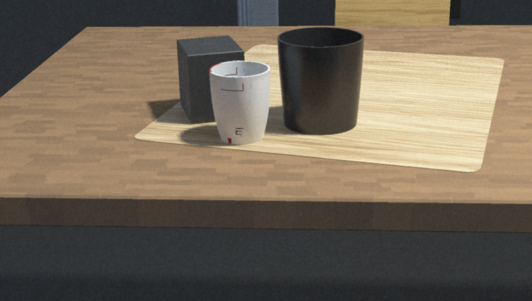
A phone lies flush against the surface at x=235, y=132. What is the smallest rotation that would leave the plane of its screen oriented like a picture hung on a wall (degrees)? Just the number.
12
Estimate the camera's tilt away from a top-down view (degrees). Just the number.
69
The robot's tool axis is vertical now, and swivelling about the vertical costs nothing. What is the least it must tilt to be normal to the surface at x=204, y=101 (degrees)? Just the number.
90
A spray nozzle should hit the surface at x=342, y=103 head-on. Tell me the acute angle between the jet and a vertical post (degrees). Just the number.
86
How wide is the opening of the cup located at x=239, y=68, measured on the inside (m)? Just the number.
0.054
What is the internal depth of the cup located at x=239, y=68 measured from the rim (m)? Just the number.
0.065
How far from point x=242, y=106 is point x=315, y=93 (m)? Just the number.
0.073
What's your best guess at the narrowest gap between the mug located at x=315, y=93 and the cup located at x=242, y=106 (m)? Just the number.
0.017
